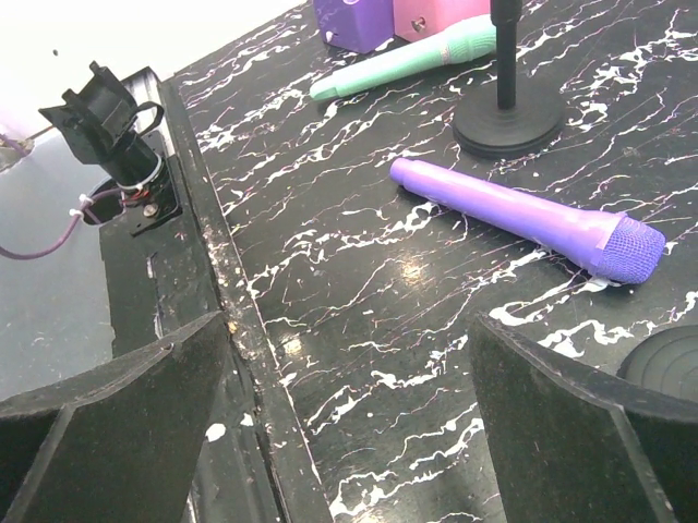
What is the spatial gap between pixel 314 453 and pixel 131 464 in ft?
0.832

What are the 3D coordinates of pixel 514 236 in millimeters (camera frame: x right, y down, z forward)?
(141, -25, 367)

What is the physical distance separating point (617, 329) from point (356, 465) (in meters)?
0.210

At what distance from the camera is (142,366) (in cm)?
9.4

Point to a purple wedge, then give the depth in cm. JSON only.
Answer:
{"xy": [349, 16], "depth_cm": 55.7}

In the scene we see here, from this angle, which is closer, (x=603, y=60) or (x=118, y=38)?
(x=603, y=60)

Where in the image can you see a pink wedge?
[431, 14]

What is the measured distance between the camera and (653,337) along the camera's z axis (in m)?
0.283

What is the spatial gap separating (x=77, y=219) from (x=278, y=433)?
43.8 cm

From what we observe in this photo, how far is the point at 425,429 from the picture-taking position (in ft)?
0.997

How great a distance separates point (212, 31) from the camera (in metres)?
0.759

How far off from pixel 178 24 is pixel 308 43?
0.840 feet

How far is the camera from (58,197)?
624 millimetres

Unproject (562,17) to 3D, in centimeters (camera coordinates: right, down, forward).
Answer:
(25.5, -29.8, 50.7)

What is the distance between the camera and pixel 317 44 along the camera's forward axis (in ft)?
2.103

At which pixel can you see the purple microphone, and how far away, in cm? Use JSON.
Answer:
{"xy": [524, 218], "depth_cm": 33.7}

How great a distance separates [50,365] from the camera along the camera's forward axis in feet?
1.463

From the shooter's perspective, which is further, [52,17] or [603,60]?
[52,17]

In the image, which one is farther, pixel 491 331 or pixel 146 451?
pixel 491 331

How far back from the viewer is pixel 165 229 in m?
0.516
